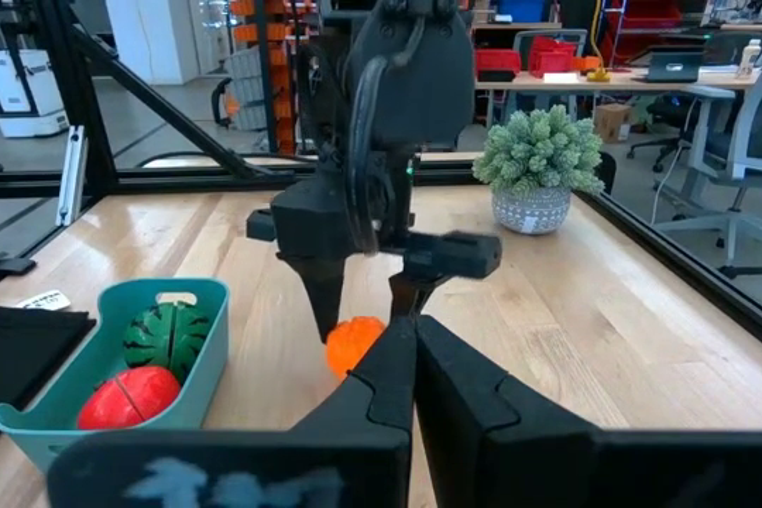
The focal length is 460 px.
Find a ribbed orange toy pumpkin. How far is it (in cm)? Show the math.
Pixel: (353, 336)
Edges: (329, 364), (372, 316)
Apparent size = sqrt((372 - 329)^2 + (364 - 316)^2) = 64 px
True size ≈ 4.8 cm
Distance = focal length * true size / apparent size = 460 * 4.8 / 64 = 34.5 cm
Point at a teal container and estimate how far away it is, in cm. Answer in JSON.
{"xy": [51, 408], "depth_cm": 28.4}
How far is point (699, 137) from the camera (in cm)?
208.3
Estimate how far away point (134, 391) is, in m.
0.27
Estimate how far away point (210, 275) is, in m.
0.49
